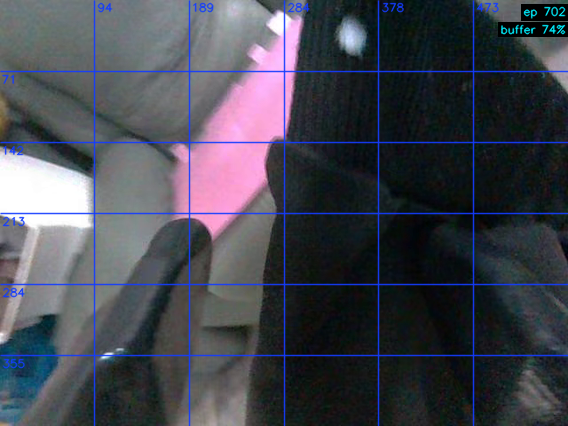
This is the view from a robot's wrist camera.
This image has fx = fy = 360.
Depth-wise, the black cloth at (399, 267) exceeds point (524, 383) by 3.4 cm.
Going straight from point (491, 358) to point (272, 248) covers 5.0 cm.
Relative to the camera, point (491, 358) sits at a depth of 6.6 cm.
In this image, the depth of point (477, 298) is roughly 7.2 cm.
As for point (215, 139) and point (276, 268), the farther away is point (215, 139).
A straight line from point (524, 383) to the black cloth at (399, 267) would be 3.8 cm long.
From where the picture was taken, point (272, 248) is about 8.9 cm away.
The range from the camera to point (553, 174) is 10.1 cm.
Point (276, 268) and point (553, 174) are 8.3 cm apart.
